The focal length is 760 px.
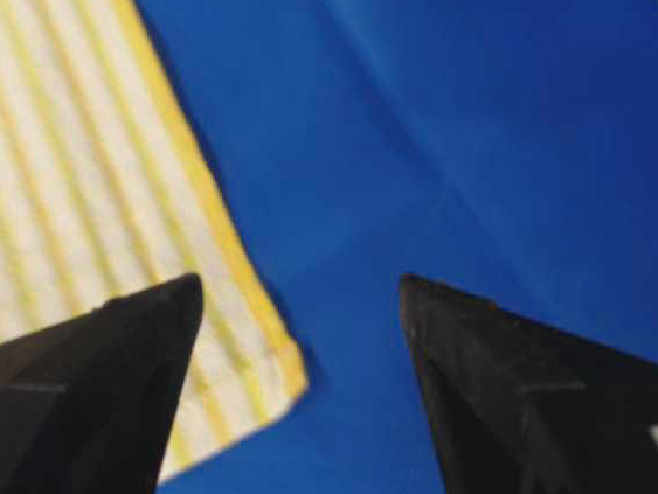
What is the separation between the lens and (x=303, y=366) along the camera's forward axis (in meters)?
0.240

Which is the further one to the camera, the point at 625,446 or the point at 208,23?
the point at 208,23

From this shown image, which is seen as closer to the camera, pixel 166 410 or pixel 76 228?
pixel 166 410

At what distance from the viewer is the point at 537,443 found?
0.285ft

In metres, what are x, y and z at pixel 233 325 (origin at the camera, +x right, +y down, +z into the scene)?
(-0.031, 0.025, 0.244)

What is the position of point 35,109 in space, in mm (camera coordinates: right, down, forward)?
(-108, -51, 279)

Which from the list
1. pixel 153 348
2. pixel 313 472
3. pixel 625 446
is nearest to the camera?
pixel 625 446

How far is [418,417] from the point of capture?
0.234 m

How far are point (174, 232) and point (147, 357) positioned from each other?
0.501 ft

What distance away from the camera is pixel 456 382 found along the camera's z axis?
0.117m

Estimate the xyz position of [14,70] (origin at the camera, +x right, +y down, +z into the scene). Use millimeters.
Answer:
(-118, -66, 284)

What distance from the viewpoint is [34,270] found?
256mm

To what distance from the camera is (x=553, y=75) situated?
27.6cm

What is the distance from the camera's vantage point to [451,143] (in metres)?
0.267

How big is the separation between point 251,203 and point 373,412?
8.1 centimetres

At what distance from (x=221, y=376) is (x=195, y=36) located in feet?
0.422

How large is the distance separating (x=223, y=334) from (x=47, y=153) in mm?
97

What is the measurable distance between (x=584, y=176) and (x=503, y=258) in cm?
4.2

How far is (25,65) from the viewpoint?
284mm

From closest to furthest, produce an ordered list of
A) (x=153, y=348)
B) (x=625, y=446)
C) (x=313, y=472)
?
1. (x=625, y=446)
2. (x=153, y=348)
3. (x=313, y=472)

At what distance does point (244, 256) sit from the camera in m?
0.254

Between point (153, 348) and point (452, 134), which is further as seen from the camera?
point (452, 134)
